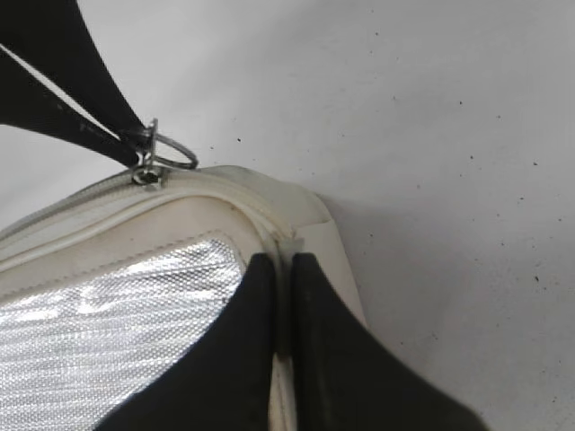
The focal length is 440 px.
From the camera's viewpoint, is point column 269, row 60 closer in than point column 522, row 233? Answer in JSON. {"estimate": false}
Give me the range from the camera to point column 469, row 369. Report lengths in cm. Answer in JSON. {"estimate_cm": 22.5}
I'm trying to tell which is farther from the camera, point column 135, row 46 or point column 560, row 89. Answer in JSON. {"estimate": "point column 135, row 46"}
Kindly provide the distance between point column 135, row 46 and point column 525, row 412. Report lengths in cm. Answer in JSON. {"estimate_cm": 30.3}
